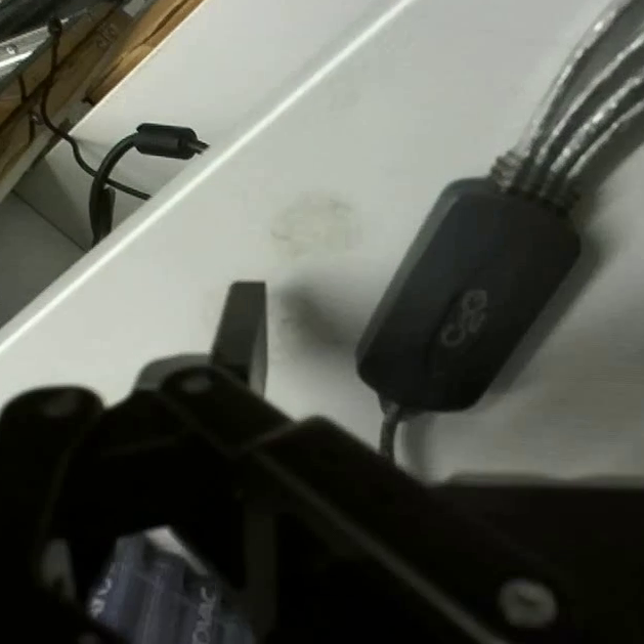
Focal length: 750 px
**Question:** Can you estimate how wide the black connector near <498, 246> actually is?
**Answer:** 3.0 cm

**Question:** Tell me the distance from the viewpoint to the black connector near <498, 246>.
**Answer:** 14.4 cm

